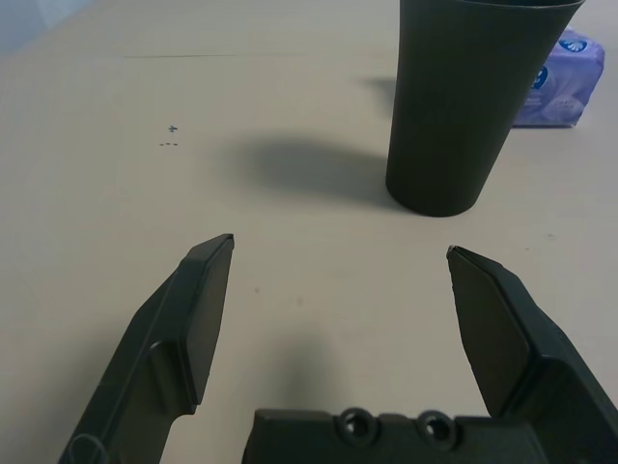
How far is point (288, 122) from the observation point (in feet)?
1.075

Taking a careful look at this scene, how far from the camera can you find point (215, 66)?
1.381 feet

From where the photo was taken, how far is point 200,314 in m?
0.091

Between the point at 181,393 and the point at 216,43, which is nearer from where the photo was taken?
the point at 181,393

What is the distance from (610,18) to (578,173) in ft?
1.603

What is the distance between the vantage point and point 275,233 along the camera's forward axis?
22.5 cm

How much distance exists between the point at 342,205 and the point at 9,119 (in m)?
0.300

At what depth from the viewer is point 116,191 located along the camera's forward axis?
0.824ft

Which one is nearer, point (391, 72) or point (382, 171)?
point (382, 171)

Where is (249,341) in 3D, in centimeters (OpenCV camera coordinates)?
(-2.7, 4.8, 17.2)

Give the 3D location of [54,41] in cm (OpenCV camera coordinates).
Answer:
(-32.1, -24.5, 47.6)

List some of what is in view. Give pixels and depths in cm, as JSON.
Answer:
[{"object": "cup", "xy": [463, 107], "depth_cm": 18.0}]

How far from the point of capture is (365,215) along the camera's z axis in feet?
0.784

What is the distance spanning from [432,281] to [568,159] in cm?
18.5

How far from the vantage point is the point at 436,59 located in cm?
17.0

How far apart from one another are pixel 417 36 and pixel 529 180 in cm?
15.7

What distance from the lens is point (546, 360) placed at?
75 millimetres

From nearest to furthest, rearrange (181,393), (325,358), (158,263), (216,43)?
(181,393) < (325,358) < (158,263) < (216,43)
